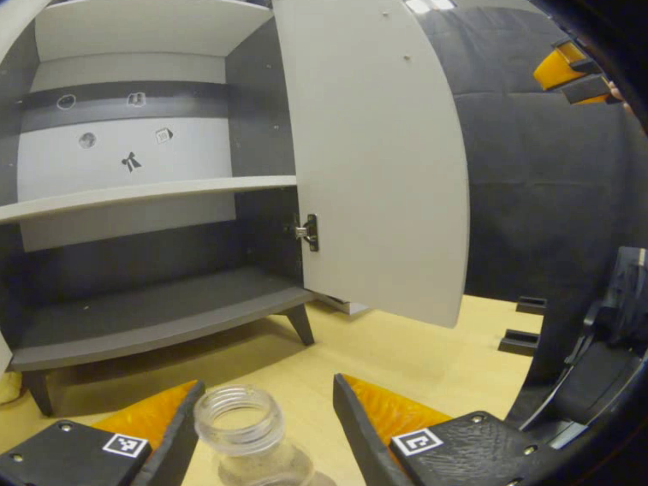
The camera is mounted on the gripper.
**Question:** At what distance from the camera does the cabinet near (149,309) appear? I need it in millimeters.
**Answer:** 370 millimeters

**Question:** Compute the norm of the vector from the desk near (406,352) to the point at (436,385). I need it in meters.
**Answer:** 0.110 meters

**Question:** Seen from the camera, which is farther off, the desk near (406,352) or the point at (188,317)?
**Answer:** The desk near (406,352)

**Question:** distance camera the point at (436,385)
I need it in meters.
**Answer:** 0.355 meters

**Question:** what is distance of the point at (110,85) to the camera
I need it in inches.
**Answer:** 15.0 inches

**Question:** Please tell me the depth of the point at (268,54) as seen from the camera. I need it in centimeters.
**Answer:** 43.0 centimeters

